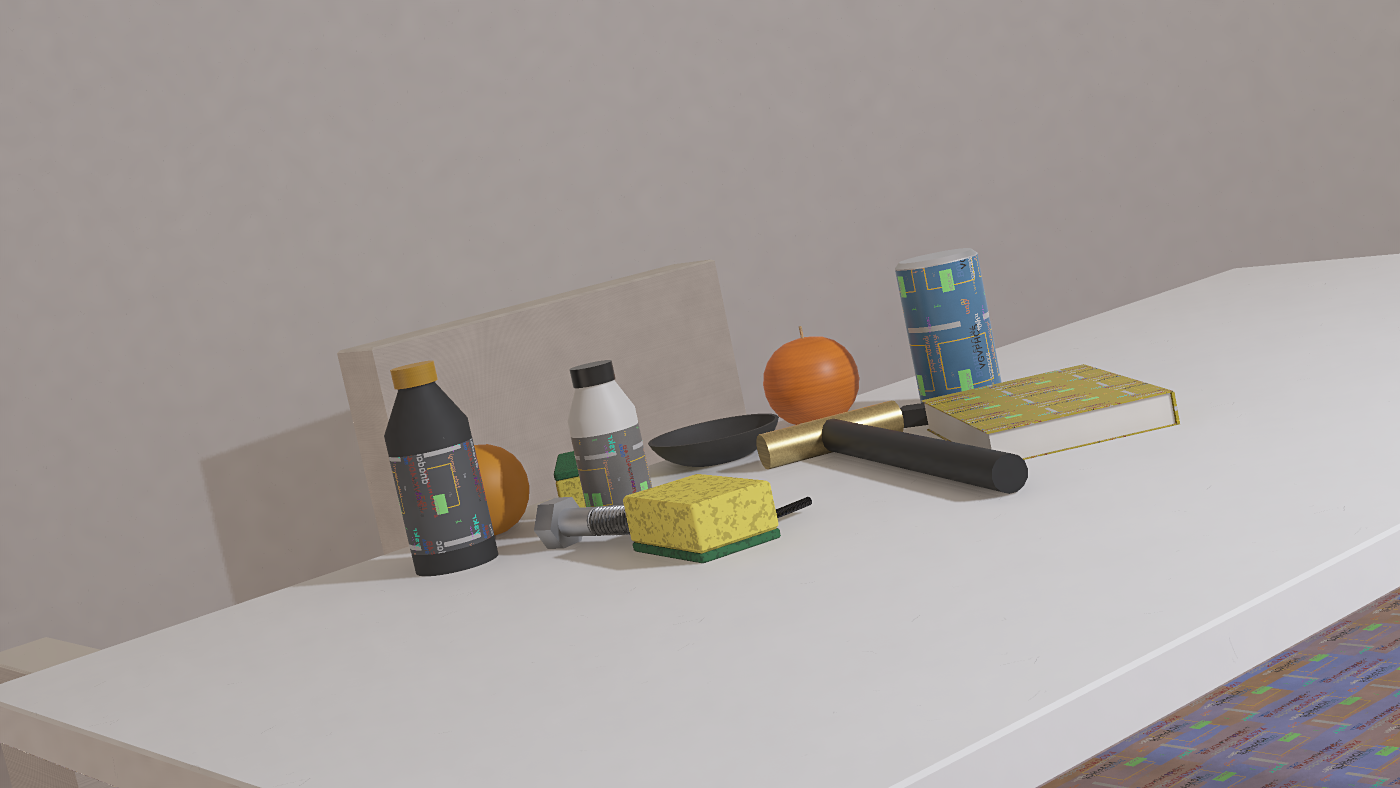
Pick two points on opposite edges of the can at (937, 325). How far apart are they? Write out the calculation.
Physical size: about 6.4 cm
Edge pixels: (907, 331), (988, 316)
Size in pixels = sqrt((988 - 907)^2 + (331 - 316)^2) = 82 px
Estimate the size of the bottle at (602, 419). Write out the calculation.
Physical size: about 9.9 cm
Edge pixels: (590, 363), (620, 504)
Size in pixels = sqrt((620 - 590)^2 + (504 - 363)^2) = 144 px
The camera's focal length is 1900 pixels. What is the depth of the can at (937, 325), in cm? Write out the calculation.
Distance from the camera = focal length * physical size / size in pixels = 1900 * 6.4 / 82 = 148.3 cm
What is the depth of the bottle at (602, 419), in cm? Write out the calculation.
Distance from the camera = focal length * physical size / size in pixels = 1900 * 9.9 / 144 = 130.6 cm
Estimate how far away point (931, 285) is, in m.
1.477
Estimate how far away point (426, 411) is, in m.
1.272
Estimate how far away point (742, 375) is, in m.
4.271
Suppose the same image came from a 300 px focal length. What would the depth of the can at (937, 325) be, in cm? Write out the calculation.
Distance from the camera = focal length * physical size / size in pixels = 300 * 6.4 / 82 = 23.4 cm
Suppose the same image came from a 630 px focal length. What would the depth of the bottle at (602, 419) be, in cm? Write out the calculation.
Distance from the camera = focal length * physical size / size in pixels = 630 * 9.9 / 144 = 43.3 cm
